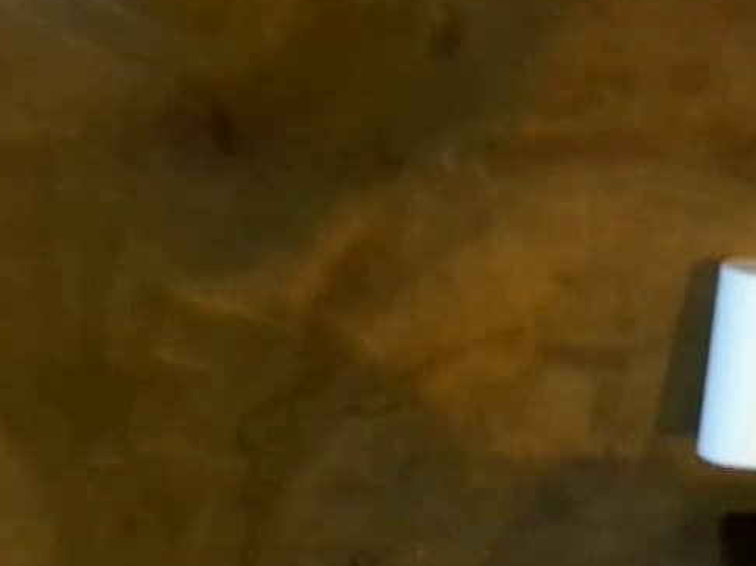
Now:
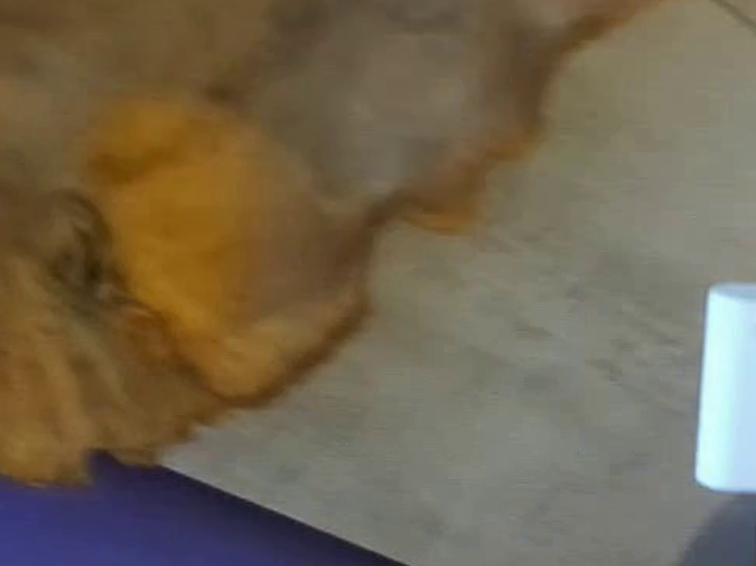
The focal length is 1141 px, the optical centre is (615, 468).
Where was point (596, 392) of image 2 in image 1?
out of view
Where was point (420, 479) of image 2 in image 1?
out of view
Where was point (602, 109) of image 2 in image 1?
out of view
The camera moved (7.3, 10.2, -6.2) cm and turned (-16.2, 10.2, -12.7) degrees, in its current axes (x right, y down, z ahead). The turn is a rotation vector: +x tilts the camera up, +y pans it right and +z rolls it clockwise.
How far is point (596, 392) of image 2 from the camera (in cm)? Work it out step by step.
Same point in image 1: out of view, so can't triangulate
Depth ~ 35.6 cm
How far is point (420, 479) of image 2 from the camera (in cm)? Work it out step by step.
Same point in image 1: out of view, so can't triangulate
Depth ~ 38.0 cm
